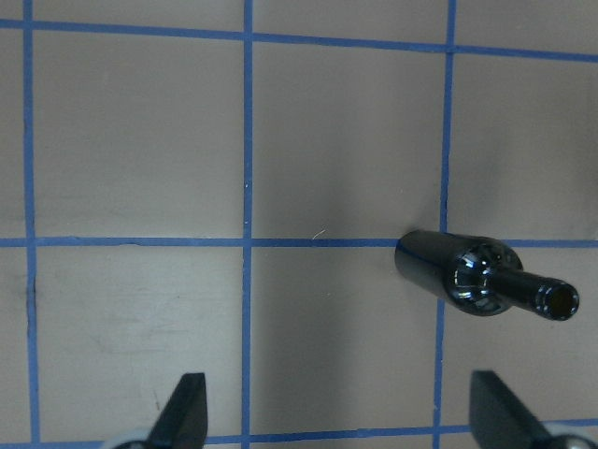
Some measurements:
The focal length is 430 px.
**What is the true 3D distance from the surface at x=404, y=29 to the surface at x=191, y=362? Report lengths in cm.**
47.0 centimetres

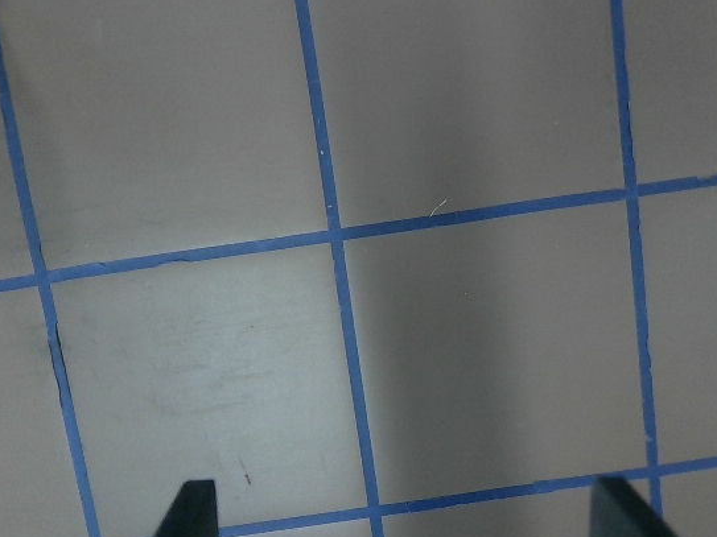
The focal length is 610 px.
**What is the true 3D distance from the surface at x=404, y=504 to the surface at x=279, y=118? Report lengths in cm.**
33.8 centimetres

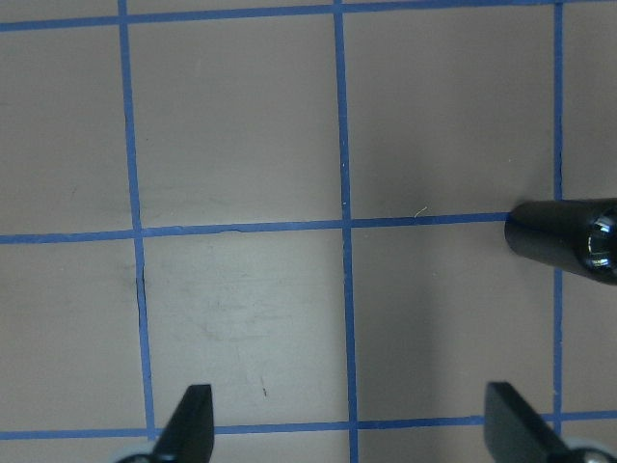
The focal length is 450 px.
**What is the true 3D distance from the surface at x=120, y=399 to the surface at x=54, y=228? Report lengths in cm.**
21.6 centimetres

